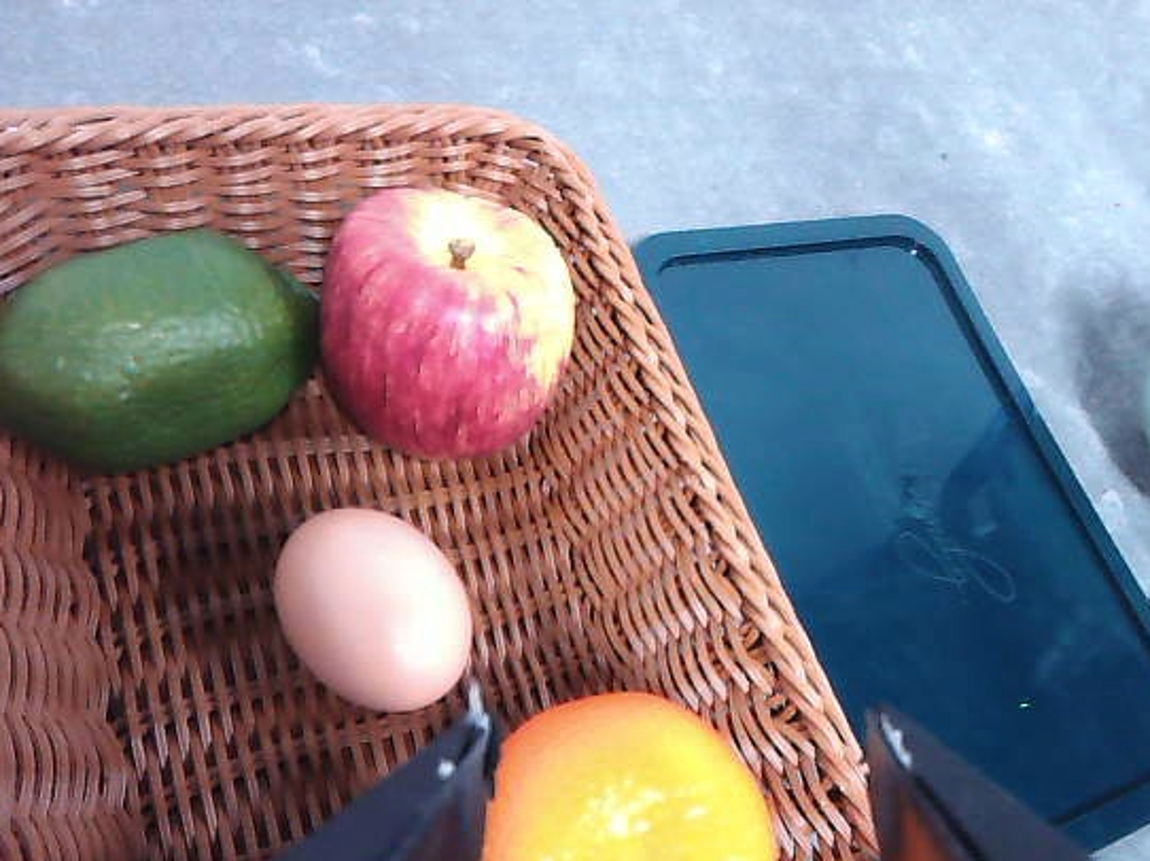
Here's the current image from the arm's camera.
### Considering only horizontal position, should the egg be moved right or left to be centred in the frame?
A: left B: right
B

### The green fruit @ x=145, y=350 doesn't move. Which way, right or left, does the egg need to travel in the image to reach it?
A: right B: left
B

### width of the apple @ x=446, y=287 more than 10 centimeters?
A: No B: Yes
A

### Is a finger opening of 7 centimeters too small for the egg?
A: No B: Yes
A

